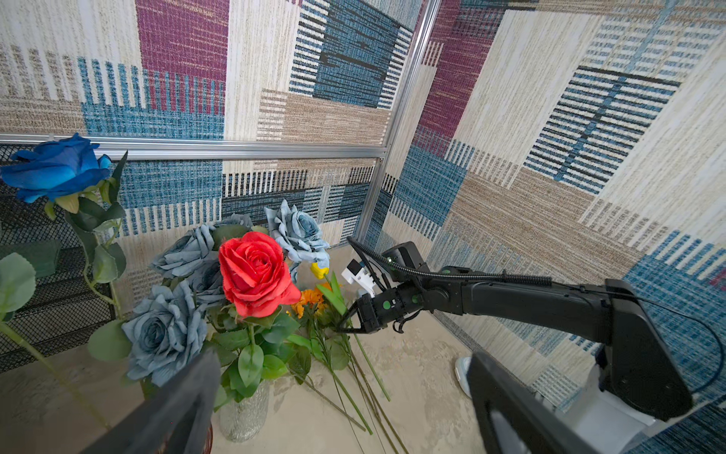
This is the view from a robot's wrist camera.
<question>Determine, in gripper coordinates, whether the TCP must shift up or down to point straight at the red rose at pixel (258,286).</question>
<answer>down</answer>
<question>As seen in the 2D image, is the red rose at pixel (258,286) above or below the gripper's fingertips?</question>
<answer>above</answer>
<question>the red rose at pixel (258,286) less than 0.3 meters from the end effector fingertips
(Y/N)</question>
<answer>Y</answer>
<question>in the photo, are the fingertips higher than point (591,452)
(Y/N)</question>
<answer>Y</answer>
